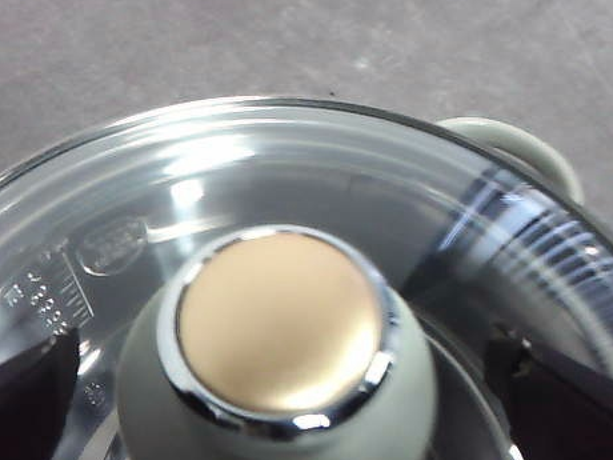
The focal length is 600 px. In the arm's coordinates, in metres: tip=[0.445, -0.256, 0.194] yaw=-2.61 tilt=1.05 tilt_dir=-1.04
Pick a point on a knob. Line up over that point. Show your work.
Knob: pixel (279, 330)
Going straight down, the gripper lands at: (285, 345)
Gap right in the picture ≈ -0.001 m
Gap up in the picture ≈ -0.005 m (measured parallel to the ground, though from here the point appears above the landing spot)
Picture right, in the arm's axes = (cos(yaw), sin(yaw)) = (cos(-2.61), sin(-2.61)) = (-0.862, -0.507)
Picture up, in the arm's axes = (-sin(yaw), cos(yaw)) = (0.507, -0.862)
Move = gap right × picture right + gap up × picture up = -0.001 × (-0.862, -0.507) + (-0.005) × (0.507, -0.862) = (-0.002, 0.005) m
Target = tip + move = (0.445, -0.256) + (-0.002, 0.005) = (0.443, -0.251) m
Distance to move = √((-0.002)² + 0.005²) = 0.005 m
Lined up to begin with (within 0.02 m)? 0.005 < 0.02, so yes
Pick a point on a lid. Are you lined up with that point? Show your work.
Lid: pixel (249, 176)
Going straight down, the gripper lands at: (285, 345)
Gap right in the picture ≈ -0.013 m
Gap up in the picture ≈ 0.099 m
Picture right, in the arm's axes = (cos(yaw), sin(yaw)) = (cos(-2.61), sin(-2.61)) = (-0.862, -0.507)
Picture up, in the arm's axes = (-sin(yaw), cos(yaw)) = (0.507, -0.862)
Move = gap right × picture right + gap up × picture up = -0.013 × (-0.862, -0.507) + 0.099 × (0.507, -0.862) = (0.061, -0.079) m
Target = tip + move = (0.445, -0.256) + (0.061, -0.079) = (0.506, -0.335) m
Distance to move = √(0.061² + (-0.079)²) = 0.100 m
Lined up (within 0.02 m)? 0.100 ≥ 0.02, so no
